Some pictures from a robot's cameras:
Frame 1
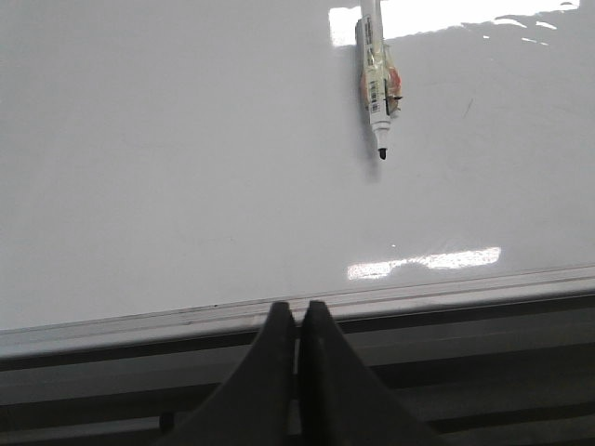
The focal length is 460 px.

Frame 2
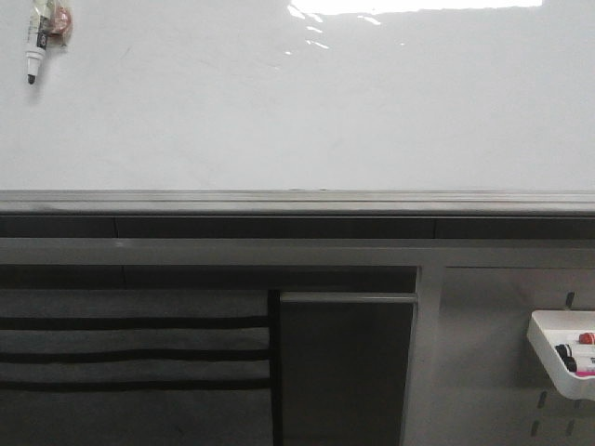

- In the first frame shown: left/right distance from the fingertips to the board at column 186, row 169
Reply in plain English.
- Maybe 3.1 inches to the left.
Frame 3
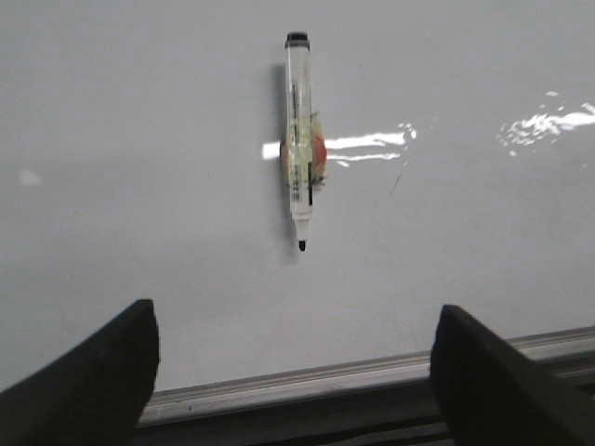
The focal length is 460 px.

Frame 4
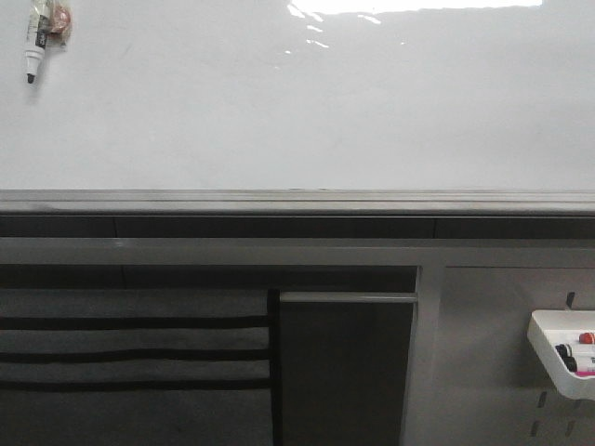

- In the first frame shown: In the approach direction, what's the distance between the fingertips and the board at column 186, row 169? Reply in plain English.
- 9.3 inches from the fingertips.
